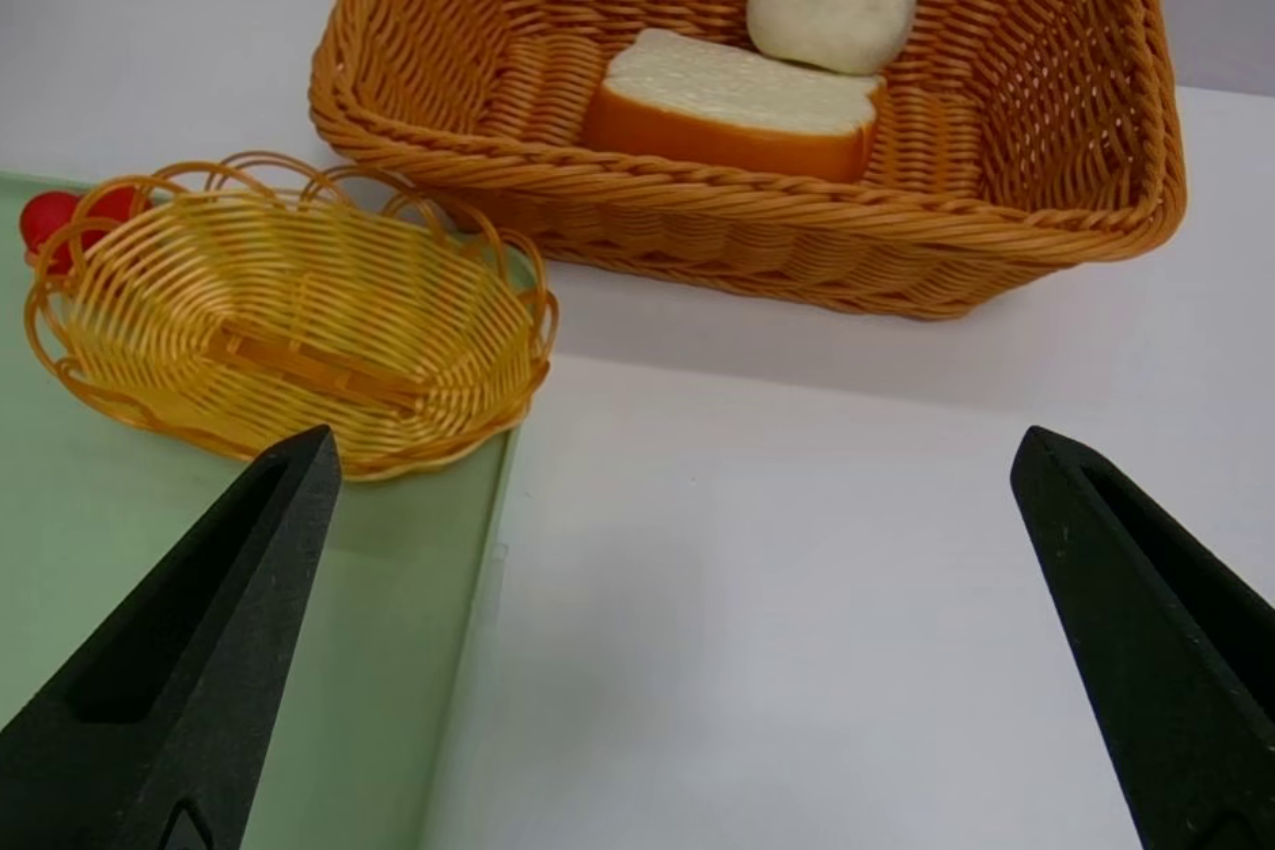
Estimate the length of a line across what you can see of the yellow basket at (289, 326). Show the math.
Physical size ≈ 17.5 cm
Edges: (33, 264), (547, 358)
Size in the image = √((547 - 33)² + (358 - 264)²) = 523 px
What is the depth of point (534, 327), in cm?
31.5
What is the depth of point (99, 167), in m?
0.392
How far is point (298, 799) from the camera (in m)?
0.281
